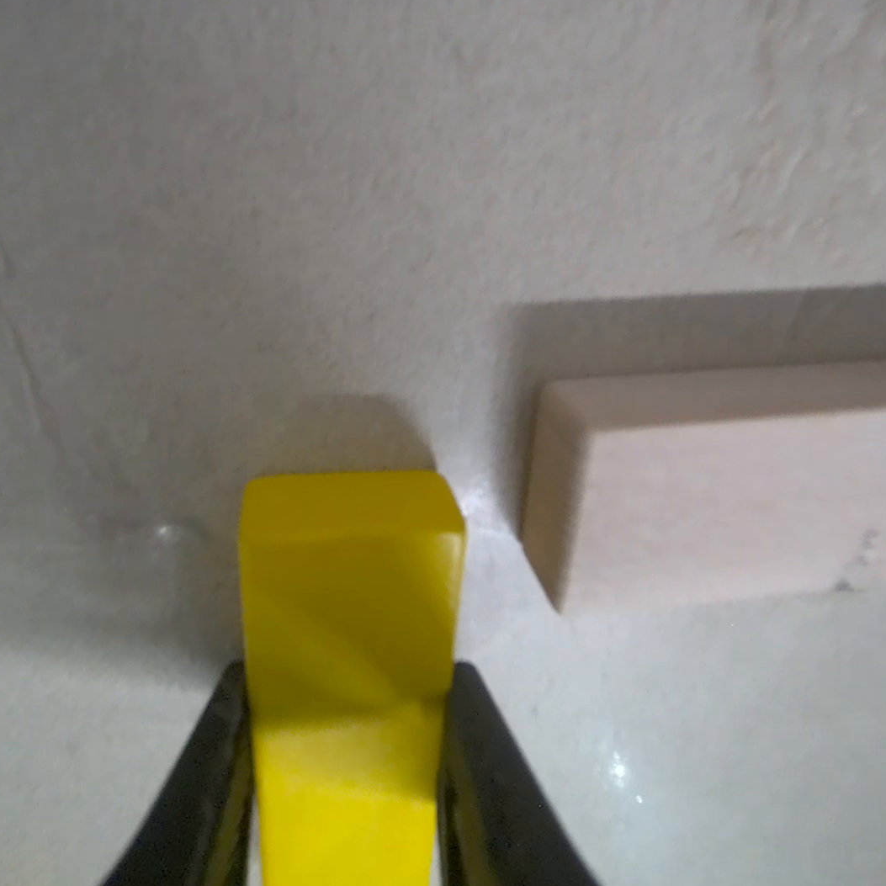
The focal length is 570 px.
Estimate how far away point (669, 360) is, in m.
0.083
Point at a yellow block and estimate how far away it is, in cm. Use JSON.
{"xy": [352, 544], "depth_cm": 7.1}
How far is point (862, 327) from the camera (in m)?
0.084
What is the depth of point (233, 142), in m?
0.067
